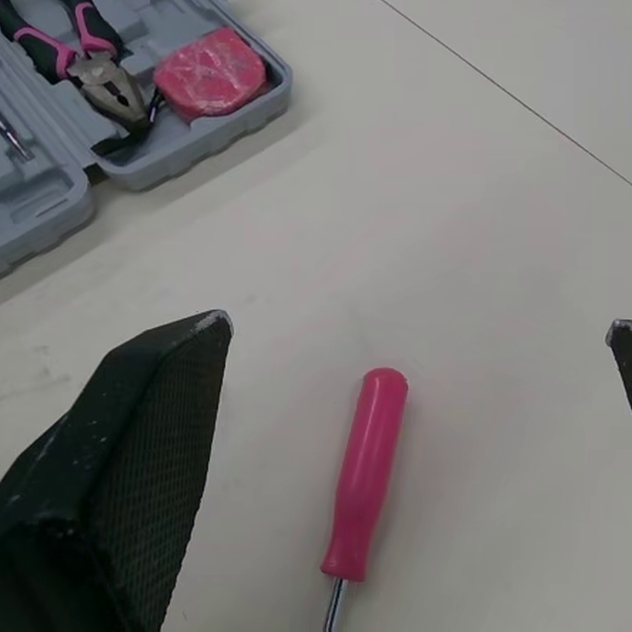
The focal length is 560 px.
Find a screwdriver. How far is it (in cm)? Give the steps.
Pixel: (363, 481)
Edges: (337, 494), (382, 505)
Apparent size = √((382 − 337)² + (505 − 494)²) = 46 px
True size ≈ 1.8 cm
Depth = focal length × true size ÷ apparent size = 560 × 1.8 ÷ 46 = 21.9 cm
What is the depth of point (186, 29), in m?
0.34
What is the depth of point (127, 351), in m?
0.07
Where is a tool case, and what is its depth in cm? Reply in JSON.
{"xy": [27, 204], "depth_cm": 28.0}
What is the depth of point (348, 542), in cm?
21.5
